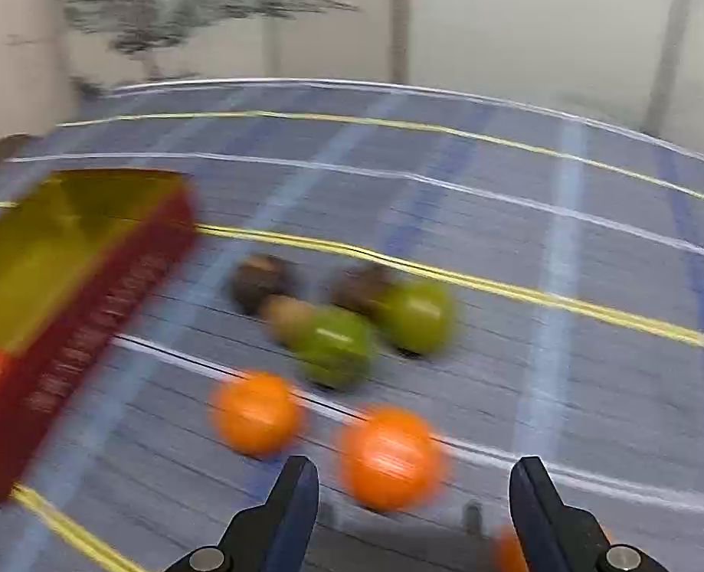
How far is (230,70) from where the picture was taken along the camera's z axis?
126.2 centimetres

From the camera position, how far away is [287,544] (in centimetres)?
8.3

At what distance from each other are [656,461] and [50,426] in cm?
30.6

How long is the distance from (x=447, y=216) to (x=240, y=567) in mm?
287

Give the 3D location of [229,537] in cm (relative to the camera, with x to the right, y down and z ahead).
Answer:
(-2.5, 4.7, 7.9)

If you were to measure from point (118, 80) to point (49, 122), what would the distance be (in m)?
0.39

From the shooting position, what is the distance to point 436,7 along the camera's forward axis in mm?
755

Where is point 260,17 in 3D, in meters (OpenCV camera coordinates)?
(-0.263, -0.731, 1.113)

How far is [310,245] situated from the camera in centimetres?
31.0

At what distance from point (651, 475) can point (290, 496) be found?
0.17 metres

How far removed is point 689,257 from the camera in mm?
283

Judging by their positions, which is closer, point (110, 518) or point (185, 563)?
point (185, 563)

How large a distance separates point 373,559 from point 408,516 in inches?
0.91

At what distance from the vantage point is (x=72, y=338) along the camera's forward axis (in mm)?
218

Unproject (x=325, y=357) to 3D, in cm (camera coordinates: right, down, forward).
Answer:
(-1.2, 3.1, 20.2)

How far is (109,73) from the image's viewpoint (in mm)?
1433

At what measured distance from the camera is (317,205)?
1.138 feet

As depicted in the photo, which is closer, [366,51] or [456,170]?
[456,170]

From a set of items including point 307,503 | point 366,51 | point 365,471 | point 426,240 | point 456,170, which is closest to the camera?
point 307,503

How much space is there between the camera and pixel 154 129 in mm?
527

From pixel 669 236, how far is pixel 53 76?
6.687ft

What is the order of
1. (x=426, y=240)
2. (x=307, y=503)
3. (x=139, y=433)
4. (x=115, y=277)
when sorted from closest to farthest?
(x=307, y=503) → (x=139, y=433) → (x=115, y=277) → (x=426, y=240)

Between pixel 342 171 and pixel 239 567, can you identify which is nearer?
pixel 239 567
